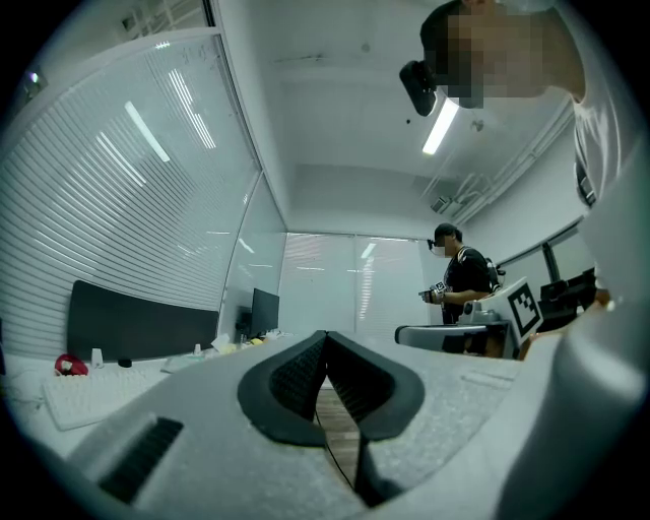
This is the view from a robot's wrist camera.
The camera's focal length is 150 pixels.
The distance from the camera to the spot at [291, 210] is 274 centimetres.
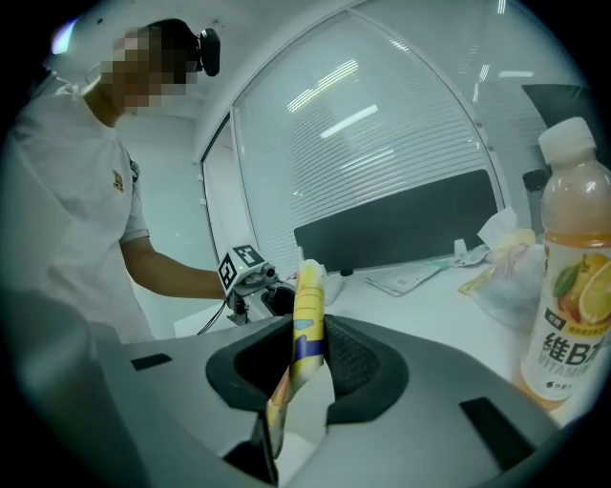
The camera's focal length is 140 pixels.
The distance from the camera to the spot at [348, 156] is 53 centimetres.
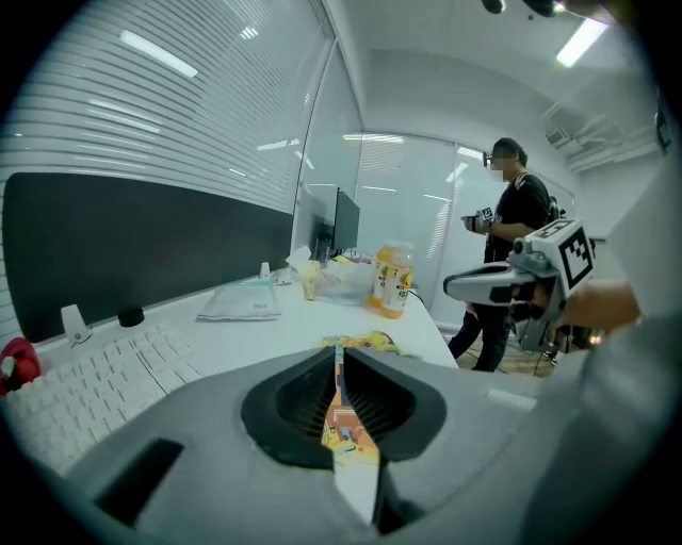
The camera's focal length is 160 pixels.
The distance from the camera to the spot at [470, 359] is 133 centimetres.
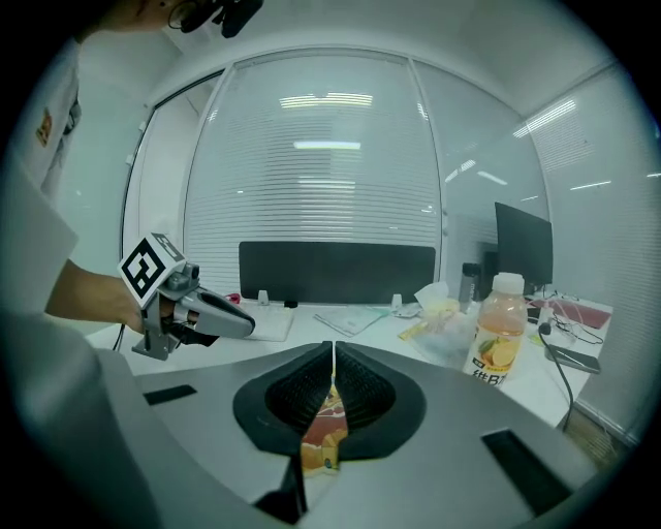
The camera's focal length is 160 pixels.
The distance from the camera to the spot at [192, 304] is 15 centimetres.
